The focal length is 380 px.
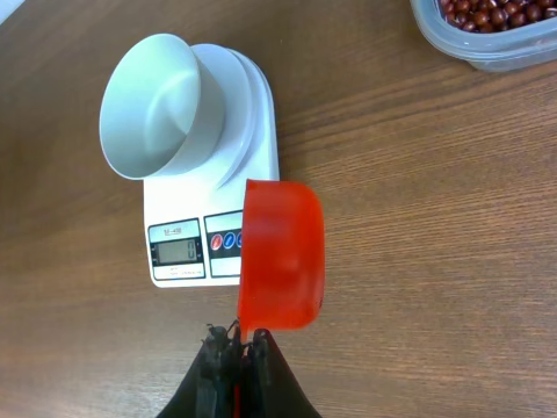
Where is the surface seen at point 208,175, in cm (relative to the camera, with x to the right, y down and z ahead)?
(-6.1, -2.9, 32.2)

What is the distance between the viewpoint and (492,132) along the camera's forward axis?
0.255m

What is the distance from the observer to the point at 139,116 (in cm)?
34.9

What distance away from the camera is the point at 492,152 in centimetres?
25.4

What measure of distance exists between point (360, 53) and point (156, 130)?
0.193m

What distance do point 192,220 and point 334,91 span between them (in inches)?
6.62

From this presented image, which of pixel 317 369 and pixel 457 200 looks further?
pixel 317 369

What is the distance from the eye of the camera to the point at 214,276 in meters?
0.334

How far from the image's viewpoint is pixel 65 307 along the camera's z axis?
46.6 centimetres

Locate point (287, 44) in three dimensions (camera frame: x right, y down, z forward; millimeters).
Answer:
(7, -148, 339)

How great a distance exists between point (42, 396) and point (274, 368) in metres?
0.556

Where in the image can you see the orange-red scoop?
[281,256]

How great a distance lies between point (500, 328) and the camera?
9.54 inches

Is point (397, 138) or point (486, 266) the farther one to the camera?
point (397, 138)

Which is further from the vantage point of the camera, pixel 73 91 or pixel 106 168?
pixel 73 91

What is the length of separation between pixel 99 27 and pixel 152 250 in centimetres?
33.6

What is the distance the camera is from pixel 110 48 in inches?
18.70

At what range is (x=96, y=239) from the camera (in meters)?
0.448
